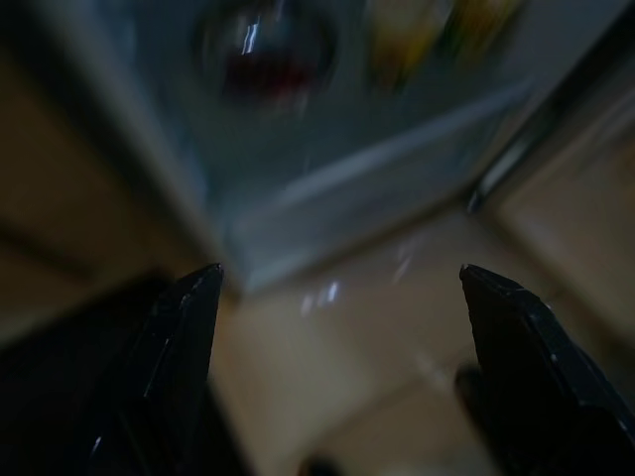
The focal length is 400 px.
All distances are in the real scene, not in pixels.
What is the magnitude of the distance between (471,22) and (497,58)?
0.09m

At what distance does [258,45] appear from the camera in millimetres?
461

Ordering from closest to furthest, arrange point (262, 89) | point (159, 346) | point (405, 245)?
1. point (159, 346)
2. point (262, 89)
3. point (405, 245)

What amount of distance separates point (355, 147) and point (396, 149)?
5.1cm

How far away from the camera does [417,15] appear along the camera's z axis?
0.42 metres

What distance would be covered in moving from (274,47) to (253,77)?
4.7cm

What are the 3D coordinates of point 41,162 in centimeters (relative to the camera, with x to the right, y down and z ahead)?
(-58.0, -16.0, 81.3)

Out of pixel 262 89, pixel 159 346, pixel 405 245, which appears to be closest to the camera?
pixel 159 346

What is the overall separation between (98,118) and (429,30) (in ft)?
1.18

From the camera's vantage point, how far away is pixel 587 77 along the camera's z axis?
0.44 m

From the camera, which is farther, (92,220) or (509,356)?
(92,220)

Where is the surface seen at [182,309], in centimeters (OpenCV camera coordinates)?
(-2.7, 1.4, 7.9)

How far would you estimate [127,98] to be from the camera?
0.20 meters

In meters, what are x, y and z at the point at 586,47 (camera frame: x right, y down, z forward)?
(0.293, -0.210, 0.427)

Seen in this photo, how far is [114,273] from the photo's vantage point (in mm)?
777

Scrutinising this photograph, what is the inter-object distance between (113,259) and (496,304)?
0.83 m

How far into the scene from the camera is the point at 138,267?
77.6cm

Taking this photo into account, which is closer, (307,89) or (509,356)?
(509,356)

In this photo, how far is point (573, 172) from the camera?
0.51 metres

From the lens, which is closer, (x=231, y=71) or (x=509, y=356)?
(x=509, y=356)

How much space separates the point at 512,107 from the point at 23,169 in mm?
931

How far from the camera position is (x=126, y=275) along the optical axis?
775mm

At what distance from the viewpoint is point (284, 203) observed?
47.1 centimetres
